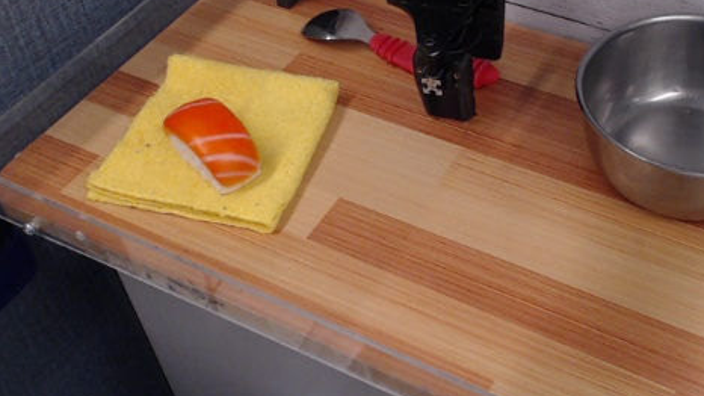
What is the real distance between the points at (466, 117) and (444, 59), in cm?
4.4
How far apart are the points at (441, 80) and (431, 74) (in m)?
0.006
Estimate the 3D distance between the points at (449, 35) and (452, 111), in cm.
5.7
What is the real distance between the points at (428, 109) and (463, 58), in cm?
4.4
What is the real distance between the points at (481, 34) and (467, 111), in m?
0.063
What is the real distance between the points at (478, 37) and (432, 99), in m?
0.058
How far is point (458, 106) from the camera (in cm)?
49.6
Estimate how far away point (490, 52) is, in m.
0.539
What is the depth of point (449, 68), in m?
0.464
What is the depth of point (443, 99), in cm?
49.5
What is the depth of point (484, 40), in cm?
53.4
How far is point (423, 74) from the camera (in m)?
0.473
